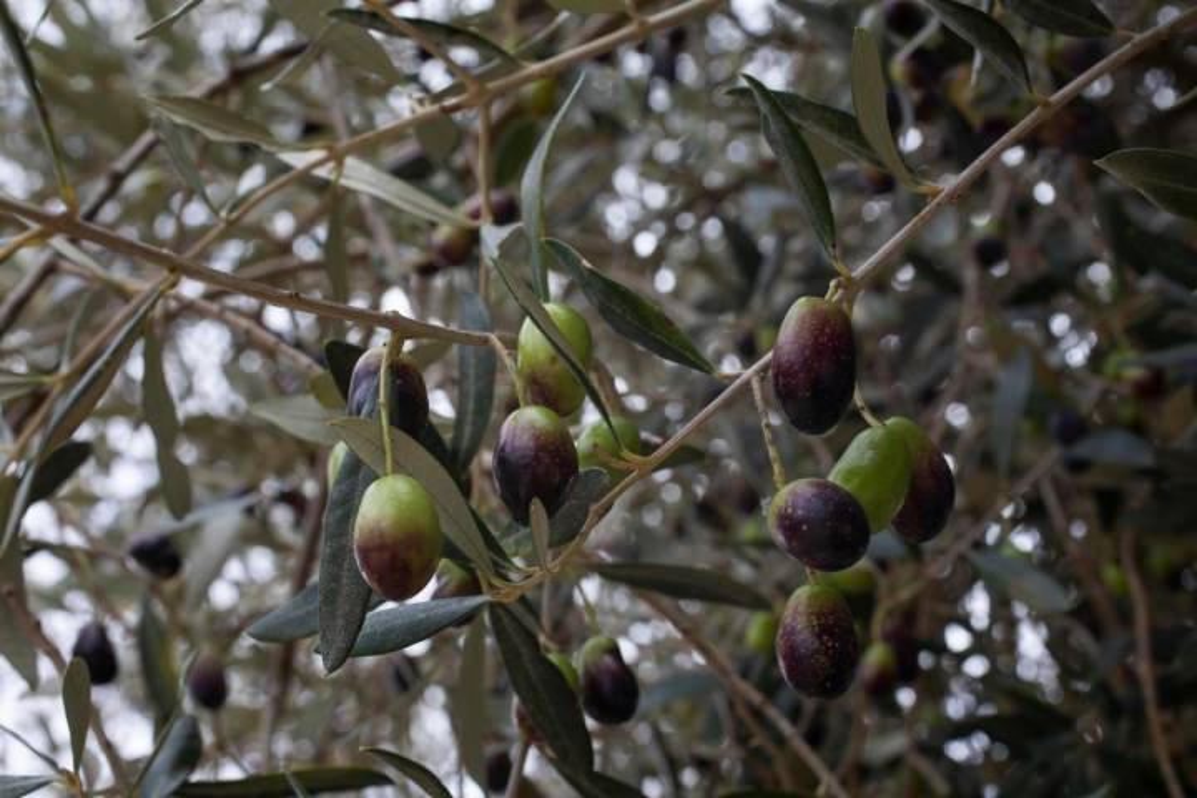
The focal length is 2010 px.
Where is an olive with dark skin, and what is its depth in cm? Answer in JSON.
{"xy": [815, 364], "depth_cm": 31.4}
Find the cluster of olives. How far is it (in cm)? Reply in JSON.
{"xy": [842, 497], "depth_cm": 31.8}
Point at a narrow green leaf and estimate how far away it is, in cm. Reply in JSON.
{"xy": [537, 195], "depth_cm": 36.9}
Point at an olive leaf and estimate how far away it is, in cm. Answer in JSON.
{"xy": [797, 165], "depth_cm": 34.1}
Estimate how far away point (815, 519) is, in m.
0.316
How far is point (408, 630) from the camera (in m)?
0.345
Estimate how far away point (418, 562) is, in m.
0.305
